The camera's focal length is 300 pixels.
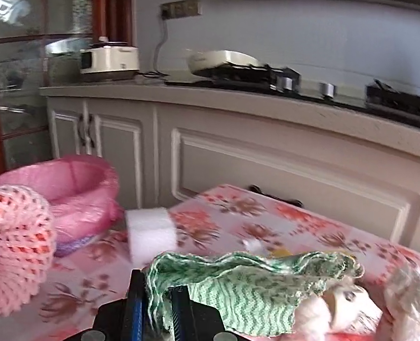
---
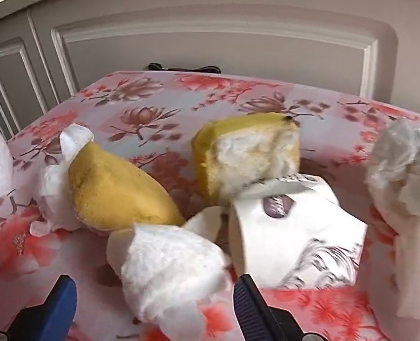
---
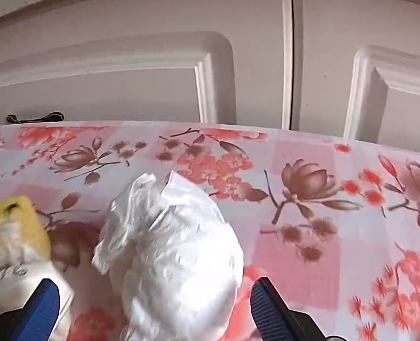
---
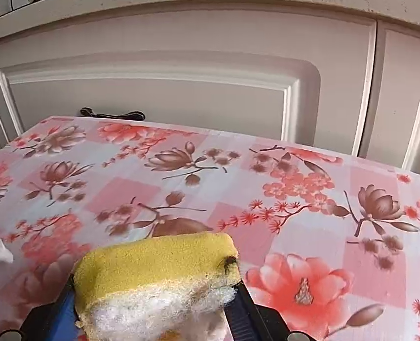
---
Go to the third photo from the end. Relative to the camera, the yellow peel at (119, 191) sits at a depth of 0.134 m.
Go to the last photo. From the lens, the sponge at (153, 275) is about 0.099 m away.
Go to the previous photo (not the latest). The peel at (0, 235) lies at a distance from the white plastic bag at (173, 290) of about 0.114 m.
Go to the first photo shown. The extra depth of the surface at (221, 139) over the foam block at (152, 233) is 0.332 m.
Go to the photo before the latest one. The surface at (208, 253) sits 0.115 m from the camera.
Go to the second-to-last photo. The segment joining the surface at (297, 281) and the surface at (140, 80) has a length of 0.274 m.
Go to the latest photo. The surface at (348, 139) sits 0.345 m from the camera.
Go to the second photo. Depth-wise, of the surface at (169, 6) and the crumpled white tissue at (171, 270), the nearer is the crumpled white tissue at (171, 270).
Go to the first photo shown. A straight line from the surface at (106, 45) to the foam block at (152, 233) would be 1.169 m long.
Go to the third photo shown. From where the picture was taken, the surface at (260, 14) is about 0.260 m away.
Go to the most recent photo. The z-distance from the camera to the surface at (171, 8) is 0.330 m.
